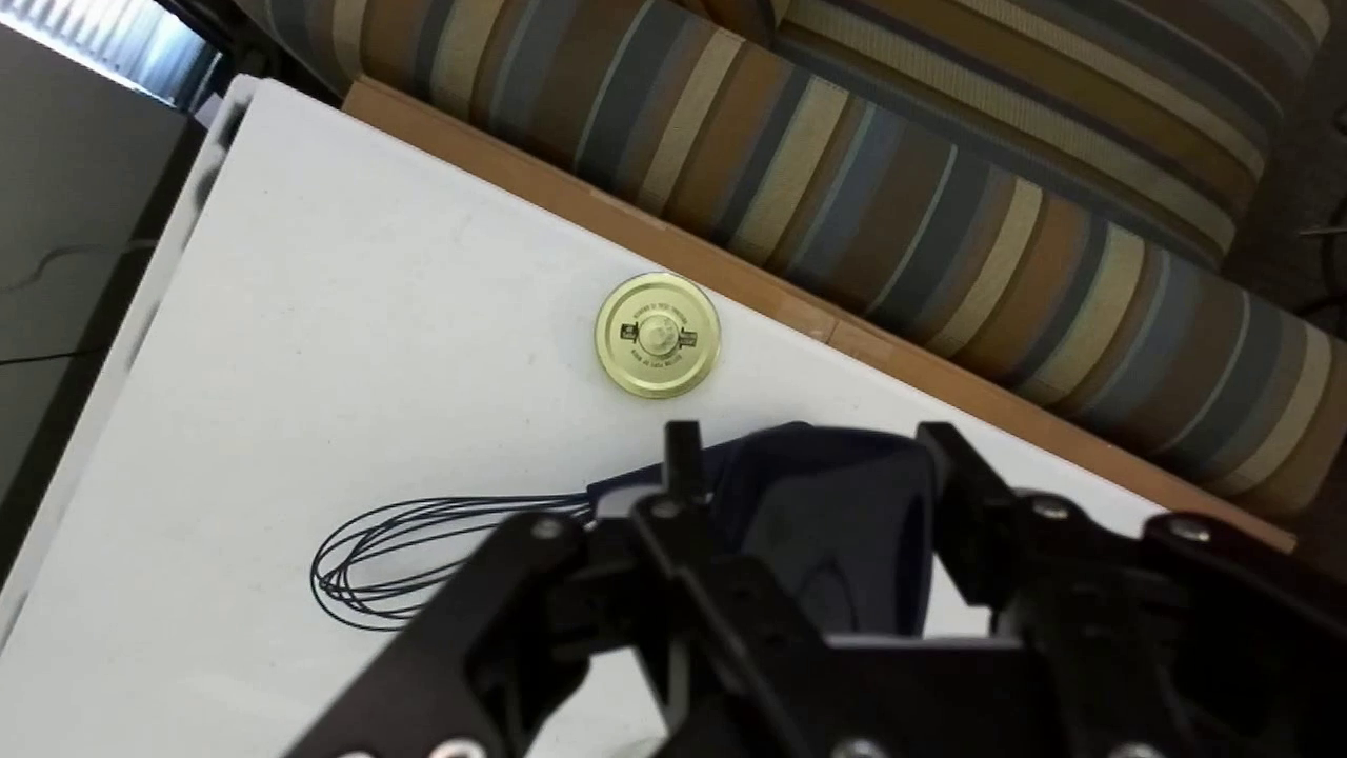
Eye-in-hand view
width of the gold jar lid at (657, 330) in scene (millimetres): 65
